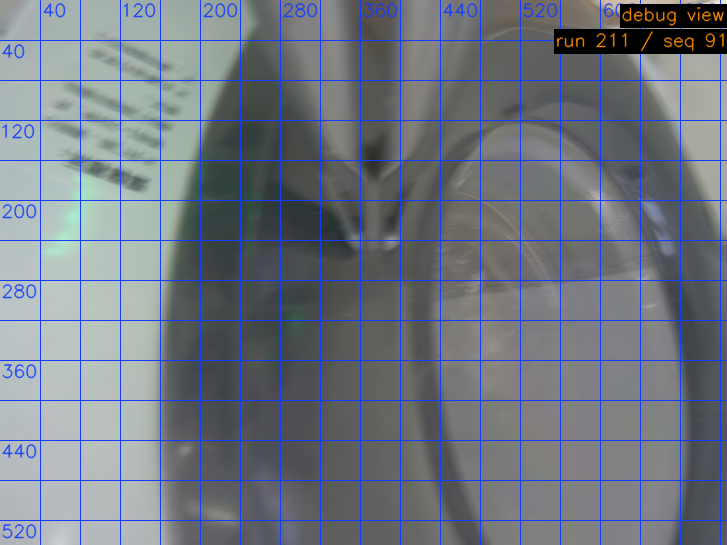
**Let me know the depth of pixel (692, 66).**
Approximately 55.5 cm

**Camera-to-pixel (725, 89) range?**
Approximately 58.5 cm

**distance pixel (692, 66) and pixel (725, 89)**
Approximately 10.0 cm

